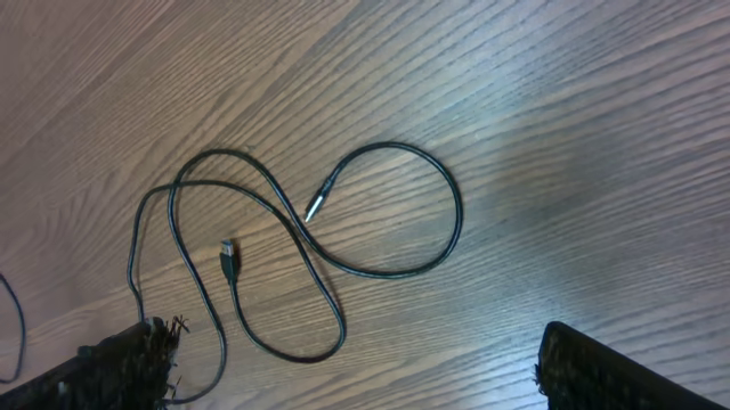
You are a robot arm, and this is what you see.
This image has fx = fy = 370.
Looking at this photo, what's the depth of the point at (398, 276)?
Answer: 30.7 cm.
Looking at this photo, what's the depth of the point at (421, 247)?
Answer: 29.7 cm.
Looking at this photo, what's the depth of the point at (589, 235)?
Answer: 25.2 cm.
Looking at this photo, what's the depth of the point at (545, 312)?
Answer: 27.3 cm.
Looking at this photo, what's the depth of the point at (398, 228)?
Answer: 30.0 cm.
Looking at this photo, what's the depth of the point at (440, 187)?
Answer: 28.2 cm.
